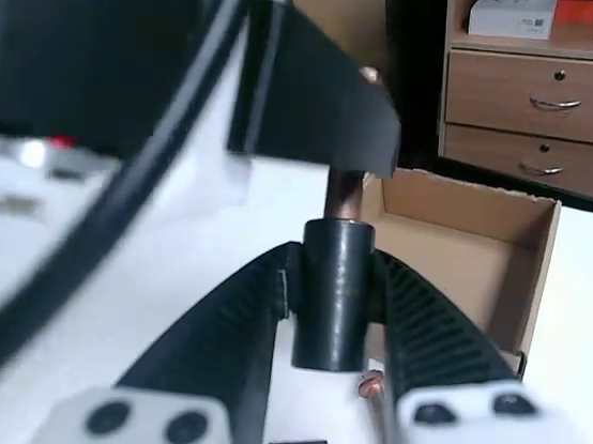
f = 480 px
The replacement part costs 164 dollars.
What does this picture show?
It shows a close-up of a robot gripper holding a dark cylindrical object with a copper-colored shaft above a white surface, near an open cardboard box.

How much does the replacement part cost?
164 dollars

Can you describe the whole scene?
Dark gripper fingers reach in from the bottom of the view and hold a black cylindrical piece on a copper-colored shaft, with a large blurry dark object and a cable close to the camera. Below is a white work surface with an open brown box on the right. Wooden drawers with metal handles stand in the background.

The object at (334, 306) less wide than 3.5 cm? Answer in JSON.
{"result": true}

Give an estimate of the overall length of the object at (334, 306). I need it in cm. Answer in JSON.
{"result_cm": 3.9}

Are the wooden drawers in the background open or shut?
The drawers are shut.

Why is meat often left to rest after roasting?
Resting lets the juices redistribute so the meat stays moist when it is cut.

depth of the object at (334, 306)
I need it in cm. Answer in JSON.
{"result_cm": 12.5}

